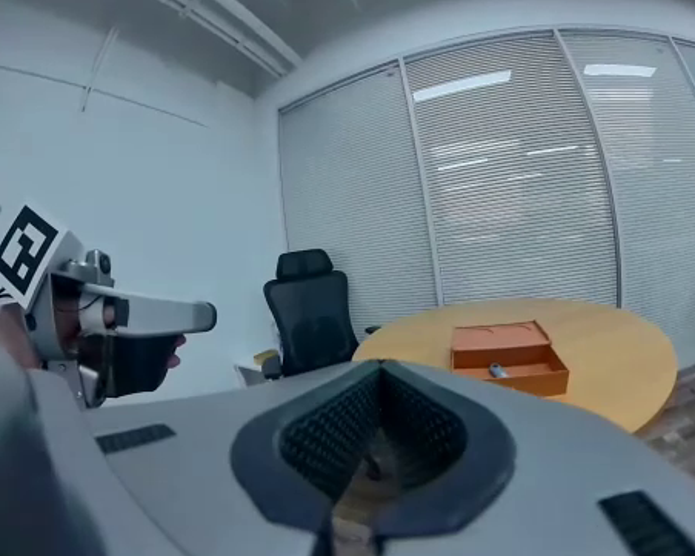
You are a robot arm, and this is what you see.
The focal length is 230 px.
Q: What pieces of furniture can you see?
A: An office chair and a round table
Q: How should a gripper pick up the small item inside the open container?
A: Reach in from above and pinch it gently
Q: The surface at (x=196, y=386) and the point at pixel (x=500, y=370): which is further from the camera? Reply in plain English.
A: The farther one is the surface at (x=196, y=386).
Q: Find the distance between the surface at (x=274, y=304) and the camera. (Unit: centimetres) No need to be exact. Reply in plain English.
A: The camera is 138 cm from the surface at (x=274, y=304).
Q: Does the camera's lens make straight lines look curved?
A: Yes, there's strong wide-angle distortion
